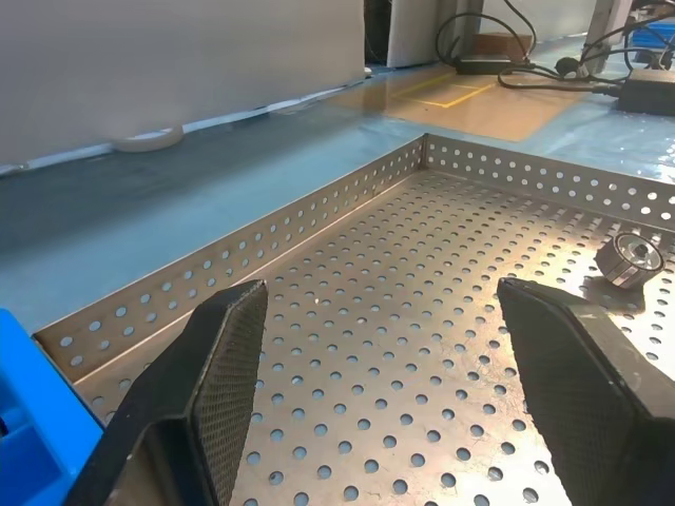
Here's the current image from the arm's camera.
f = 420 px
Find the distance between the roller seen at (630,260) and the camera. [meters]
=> 0.277 m
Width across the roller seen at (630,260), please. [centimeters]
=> 3.9 cm
